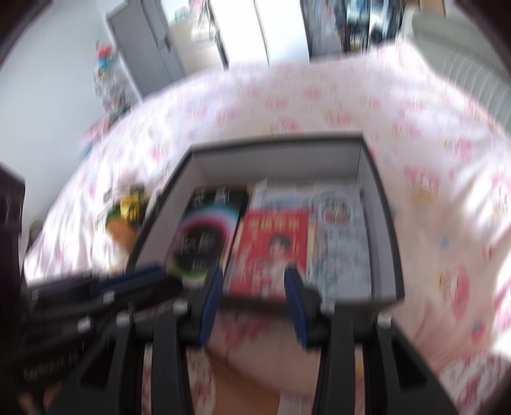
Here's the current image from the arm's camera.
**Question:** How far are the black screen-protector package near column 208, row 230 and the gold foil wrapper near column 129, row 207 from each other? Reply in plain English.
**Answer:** My estimate is 22.8 cm.

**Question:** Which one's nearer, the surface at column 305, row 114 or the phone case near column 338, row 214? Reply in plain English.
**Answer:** The nearer one is the phone case near column 338, row 214.

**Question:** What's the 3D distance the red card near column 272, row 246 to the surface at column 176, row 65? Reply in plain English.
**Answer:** 268.7 cm

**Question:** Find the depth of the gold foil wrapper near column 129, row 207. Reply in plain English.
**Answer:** Its depth is about 37.5 cm.

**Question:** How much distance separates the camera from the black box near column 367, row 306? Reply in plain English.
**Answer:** The camera is 13.0 cm from the black box near column 367, row 306.

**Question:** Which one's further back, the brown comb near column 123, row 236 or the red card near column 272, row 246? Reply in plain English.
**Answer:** That's the brown comb.

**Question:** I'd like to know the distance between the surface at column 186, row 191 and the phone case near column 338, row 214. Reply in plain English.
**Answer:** 24.7 cm or so.

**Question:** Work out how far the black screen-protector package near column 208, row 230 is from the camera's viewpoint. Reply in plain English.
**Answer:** The camera is 29.0 cm from the black screen-protector package near column 208, row 230.

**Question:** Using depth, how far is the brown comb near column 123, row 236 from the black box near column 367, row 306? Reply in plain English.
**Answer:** Looks like 44.0 cm.

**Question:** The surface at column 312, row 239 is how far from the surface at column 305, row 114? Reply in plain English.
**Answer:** 41.3 cm or so.

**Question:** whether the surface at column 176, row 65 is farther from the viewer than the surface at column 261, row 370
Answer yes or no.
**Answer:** yes

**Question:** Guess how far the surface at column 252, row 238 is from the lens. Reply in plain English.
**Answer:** 26.3 cm, roughly.

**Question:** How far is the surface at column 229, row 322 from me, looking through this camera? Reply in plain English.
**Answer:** 23.6 cm from the camera.

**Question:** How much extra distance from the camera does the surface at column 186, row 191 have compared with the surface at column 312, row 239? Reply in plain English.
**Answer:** Just about 8.8 cm.

